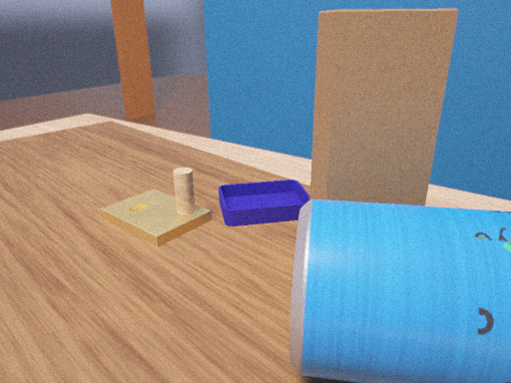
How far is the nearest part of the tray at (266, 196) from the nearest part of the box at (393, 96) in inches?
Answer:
approx. 1.5 inches
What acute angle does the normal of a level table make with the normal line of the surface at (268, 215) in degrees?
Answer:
approx. 90°
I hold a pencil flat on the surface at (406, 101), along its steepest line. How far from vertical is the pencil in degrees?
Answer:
approx. 0°
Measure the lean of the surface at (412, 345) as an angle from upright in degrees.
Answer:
approx. 7°
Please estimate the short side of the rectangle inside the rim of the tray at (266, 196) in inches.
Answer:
approx. 1.9 inches
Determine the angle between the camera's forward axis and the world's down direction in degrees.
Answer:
approx. 67°
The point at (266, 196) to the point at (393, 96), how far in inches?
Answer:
approx. 7.1 inches
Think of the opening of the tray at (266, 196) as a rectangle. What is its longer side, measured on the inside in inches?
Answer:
approx. 2.6 inches
